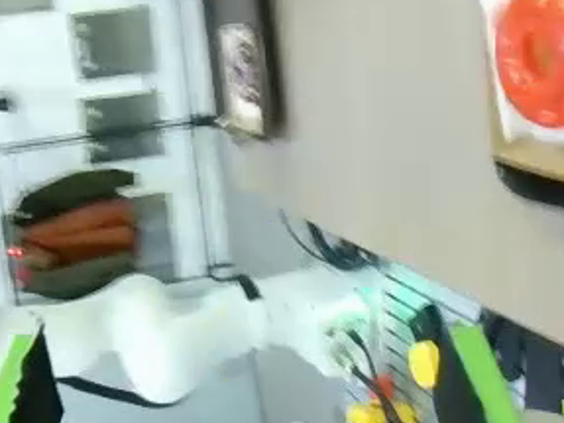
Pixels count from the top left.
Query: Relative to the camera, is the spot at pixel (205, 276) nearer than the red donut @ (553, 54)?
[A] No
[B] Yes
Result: A
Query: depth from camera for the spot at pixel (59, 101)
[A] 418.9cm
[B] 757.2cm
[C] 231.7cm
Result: A
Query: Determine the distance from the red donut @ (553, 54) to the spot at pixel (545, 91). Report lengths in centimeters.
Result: 2.4cm.
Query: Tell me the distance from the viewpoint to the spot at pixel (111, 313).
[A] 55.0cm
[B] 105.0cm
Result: B
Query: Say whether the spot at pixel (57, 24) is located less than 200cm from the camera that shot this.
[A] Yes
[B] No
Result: B
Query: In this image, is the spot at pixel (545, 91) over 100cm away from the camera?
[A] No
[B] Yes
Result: A
